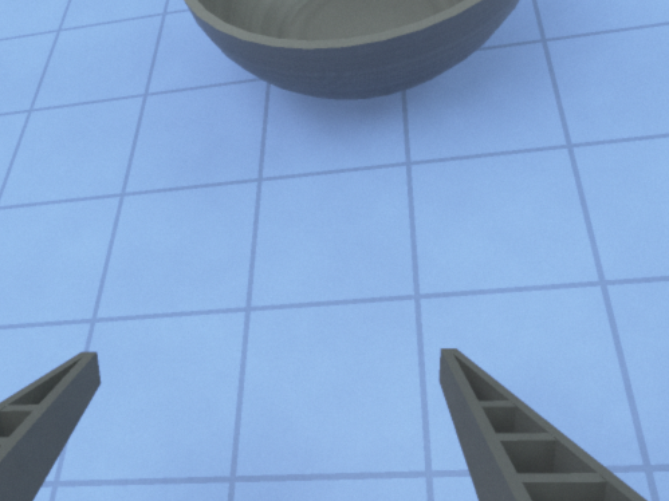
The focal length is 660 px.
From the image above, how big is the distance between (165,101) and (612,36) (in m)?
0.14

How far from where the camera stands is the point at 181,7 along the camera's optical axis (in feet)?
0.84

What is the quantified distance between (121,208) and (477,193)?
10.7 centimetres

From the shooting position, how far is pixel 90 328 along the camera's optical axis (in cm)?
17.9

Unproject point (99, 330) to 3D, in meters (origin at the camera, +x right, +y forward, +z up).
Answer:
(-0.064, 0.178, -0.022)

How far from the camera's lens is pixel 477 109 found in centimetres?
20.0

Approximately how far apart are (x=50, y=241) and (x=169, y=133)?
0.05 m

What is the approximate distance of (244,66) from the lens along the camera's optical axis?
18.7 cm

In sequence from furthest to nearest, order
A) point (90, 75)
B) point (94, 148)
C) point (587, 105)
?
point (90, 75) → point (94, 148) → point (587, 105)

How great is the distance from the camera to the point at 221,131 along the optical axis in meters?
0.21

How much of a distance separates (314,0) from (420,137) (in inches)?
2.94

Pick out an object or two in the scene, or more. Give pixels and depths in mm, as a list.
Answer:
- bowl (351, 8): 230 mm

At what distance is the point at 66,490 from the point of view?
0.15m

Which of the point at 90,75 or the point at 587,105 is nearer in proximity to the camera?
the point at 587,105

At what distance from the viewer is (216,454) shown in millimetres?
153

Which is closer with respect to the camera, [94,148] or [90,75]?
[94,148]

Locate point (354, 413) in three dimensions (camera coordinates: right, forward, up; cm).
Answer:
(0.5, 15.3, -3.8)

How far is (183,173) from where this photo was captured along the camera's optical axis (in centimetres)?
20.6
